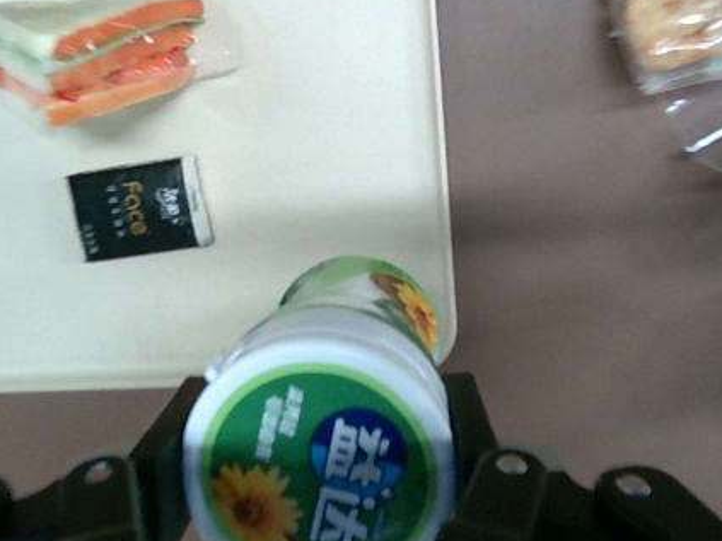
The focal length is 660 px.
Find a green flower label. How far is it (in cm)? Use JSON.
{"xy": [320, 463], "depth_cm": 12.4}
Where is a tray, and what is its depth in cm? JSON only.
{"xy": [316, 142], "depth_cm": 39.5}
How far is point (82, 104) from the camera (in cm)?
31.6
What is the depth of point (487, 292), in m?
0.402
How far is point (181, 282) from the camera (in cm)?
41.5
